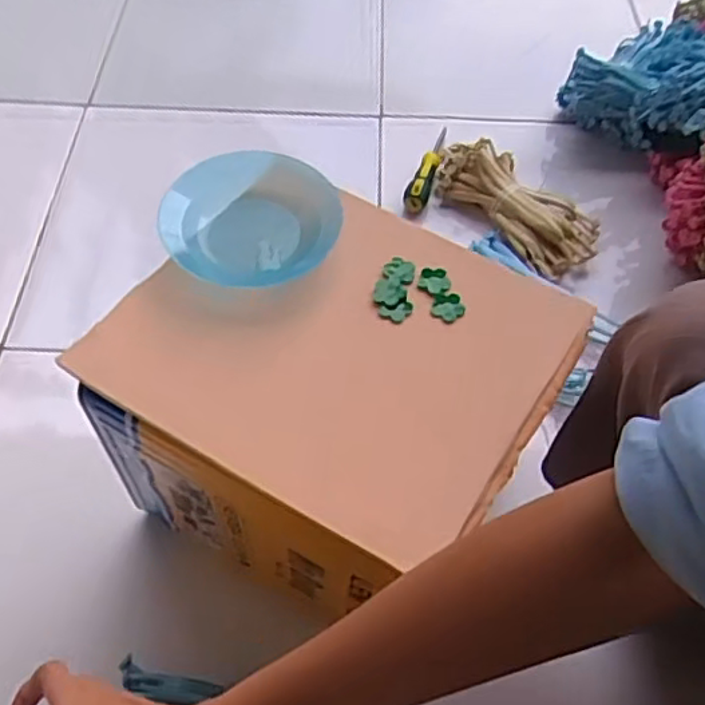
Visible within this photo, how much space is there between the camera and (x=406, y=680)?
33.0 cm

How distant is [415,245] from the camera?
54.6cm

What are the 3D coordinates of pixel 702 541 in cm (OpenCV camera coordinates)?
(12.4, 6.7, 26.4)

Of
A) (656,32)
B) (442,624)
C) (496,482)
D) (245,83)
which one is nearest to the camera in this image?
(442,624)

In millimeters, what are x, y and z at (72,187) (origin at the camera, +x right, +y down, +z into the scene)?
(-407, -240, 1088)

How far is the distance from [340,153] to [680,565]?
84.7cm

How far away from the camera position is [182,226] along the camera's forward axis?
0.525m

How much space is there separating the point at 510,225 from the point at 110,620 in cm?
58.1

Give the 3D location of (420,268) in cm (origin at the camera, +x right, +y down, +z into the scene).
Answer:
(4.9, -6.0, 53.3)

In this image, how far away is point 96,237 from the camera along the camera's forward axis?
118.3 cm

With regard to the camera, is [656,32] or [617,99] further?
[656,32]

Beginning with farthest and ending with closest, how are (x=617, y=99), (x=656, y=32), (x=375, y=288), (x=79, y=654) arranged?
(x=656, y=32)
(x=617, y=99)
(x=79, y=654)
(x=375, y=288)

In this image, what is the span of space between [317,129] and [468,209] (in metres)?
0.240

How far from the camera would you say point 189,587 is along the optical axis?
2.273 ft

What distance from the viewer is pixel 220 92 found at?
152.1 cm

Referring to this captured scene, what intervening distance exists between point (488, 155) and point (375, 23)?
23.81 inches

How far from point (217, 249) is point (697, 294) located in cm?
31.8

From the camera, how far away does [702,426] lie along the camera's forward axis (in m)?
0.273

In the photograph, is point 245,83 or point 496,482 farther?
point 245,83

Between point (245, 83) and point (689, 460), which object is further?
point (245, 83)

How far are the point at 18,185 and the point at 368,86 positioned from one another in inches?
29.63

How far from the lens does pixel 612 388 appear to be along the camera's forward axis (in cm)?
43.8

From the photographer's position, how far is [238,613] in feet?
2.283
